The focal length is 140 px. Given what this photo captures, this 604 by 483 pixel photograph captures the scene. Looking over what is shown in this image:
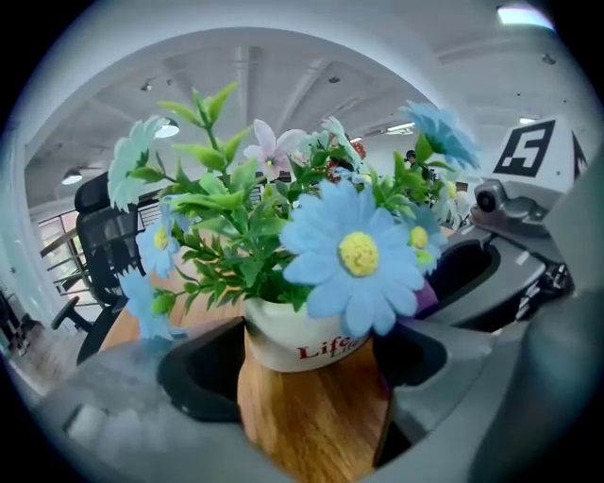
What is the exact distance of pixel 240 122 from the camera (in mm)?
3972

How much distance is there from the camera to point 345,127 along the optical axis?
432.6 cm

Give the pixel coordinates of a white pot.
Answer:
(303, 344)
